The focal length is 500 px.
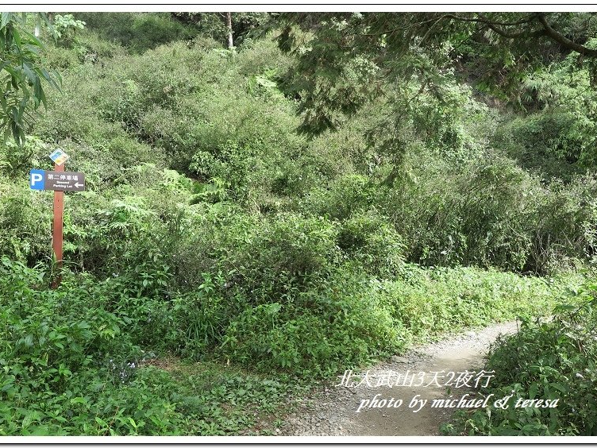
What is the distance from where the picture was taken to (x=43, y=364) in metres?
3.77

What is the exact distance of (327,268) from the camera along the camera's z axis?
20.3ft

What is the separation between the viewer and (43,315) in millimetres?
4399

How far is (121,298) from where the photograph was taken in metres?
5.56

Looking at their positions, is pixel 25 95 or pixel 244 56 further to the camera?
pixel 244 56

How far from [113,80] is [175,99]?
1884 mm

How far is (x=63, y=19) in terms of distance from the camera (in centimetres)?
1233

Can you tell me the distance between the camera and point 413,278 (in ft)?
25.5

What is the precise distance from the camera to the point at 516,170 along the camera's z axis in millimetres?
9424

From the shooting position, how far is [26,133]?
31.9ft

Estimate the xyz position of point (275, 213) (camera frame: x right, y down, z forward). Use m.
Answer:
(-0.45, -0.21, 9.76)

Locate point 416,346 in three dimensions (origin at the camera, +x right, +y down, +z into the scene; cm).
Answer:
(133, 138, 570)

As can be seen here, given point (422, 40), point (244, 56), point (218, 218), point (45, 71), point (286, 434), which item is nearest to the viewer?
point (45, 71)

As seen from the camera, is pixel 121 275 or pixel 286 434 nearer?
pixel 286 434

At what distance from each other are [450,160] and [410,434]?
8.22 metres

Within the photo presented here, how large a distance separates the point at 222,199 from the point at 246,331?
16.5ft

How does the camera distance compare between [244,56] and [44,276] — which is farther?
[244,56]

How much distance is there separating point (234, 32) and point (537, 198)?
12.4 meters

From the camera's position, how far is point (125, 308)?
5.62m

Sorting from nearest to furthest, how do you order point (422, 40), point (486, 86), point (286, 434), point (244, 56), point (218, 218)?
point (286, 434), point (422, 40), point (486, 86), point (218, 218), point (244, 56)

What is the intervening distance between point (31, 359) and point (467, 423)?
323cm

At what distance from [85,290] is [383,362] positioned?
10.9 feet

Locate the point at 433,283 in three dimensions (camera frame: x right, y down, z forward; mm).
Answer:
(2018, 888, 7591)
